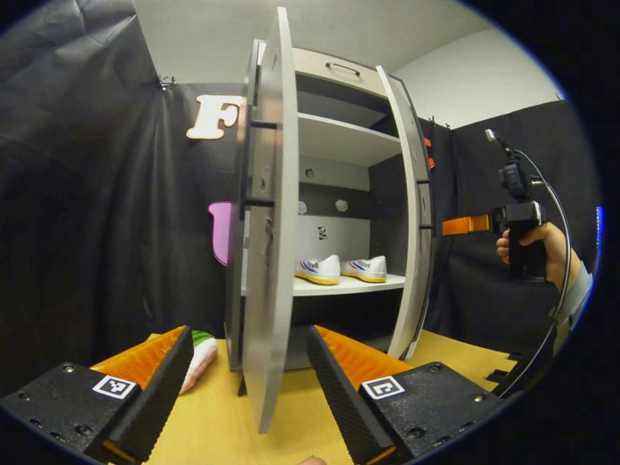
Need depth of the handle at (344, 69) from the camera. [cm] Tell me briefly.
Estimated at 53.6 cm.
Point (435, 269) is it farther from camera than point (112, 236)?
Yes
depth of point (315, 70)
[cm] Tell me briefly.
I'd estimate 50.5 cm.
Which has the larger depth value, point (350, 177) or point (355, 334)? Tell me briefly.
Looks like point (350, 177).
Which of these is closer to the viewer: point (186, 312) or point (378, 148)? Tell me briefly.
Point (378, 148), by the look of it.
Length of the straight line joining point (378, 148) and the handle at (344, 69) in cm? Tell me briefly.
They're about 29.7 cm apart.
